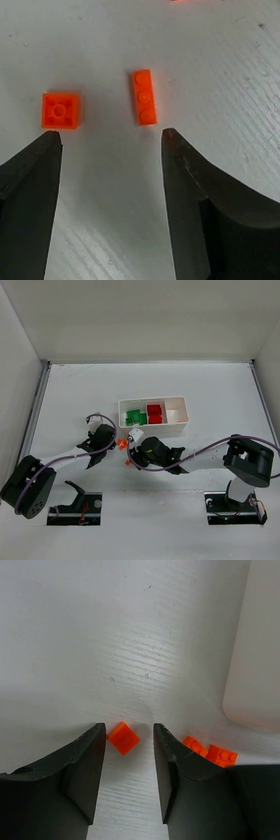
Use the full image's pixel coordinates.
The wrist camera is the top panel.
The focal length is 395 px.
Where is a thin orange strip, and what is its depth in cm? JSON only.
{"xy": [144, 95], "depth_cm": 16.8}
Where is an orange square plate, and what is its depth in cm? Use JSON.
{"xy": [61, 111], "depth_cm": 17.7}
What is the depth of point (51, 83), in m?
0.182
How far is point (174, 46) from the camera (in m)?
0.176
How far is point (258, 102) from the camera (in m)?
0.170
